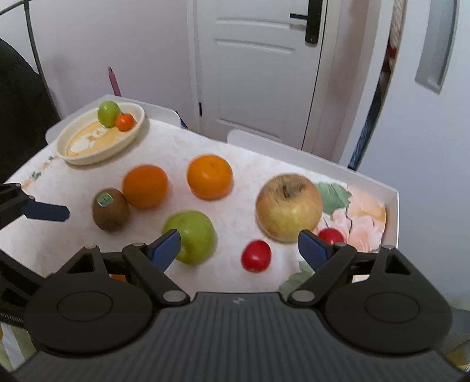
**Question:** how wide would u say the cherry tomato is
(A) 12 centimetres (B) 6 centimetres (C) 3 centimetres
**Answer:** (C) 3 centimetres

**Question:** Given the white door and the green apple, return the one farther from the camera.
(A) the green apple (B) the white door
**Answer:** (B) the white door

